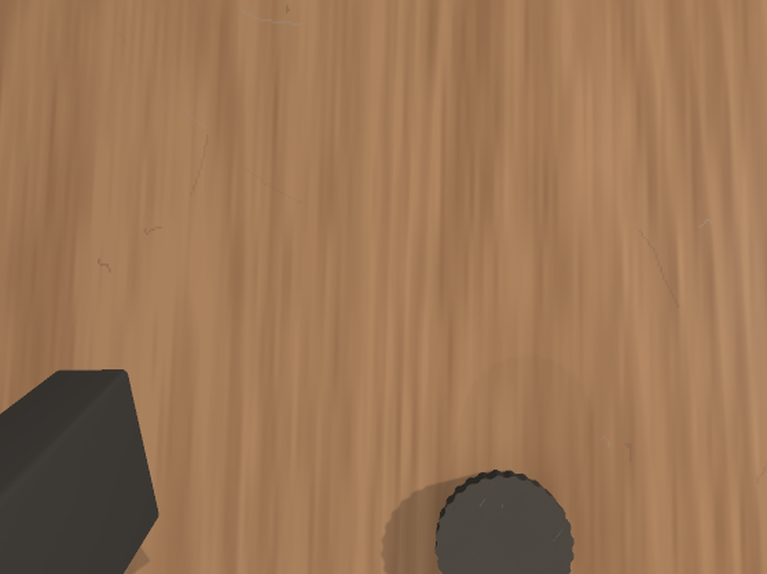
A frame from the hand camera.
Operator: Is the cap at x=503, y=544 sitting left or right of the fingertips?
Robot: right
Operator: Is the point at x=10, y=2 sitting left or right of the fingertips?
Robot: left
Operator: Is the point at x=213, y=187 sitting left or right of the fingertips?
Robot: left
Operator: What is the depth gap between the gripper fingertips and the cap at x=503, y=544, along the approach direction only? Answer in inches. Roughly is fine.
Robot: 3in
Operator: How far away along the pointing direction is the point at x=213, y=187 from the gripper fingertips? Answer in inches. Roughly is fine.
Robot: 6in
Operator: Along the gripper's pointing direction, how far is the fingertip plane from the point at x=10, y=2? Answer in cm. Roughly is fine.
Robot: 18cm
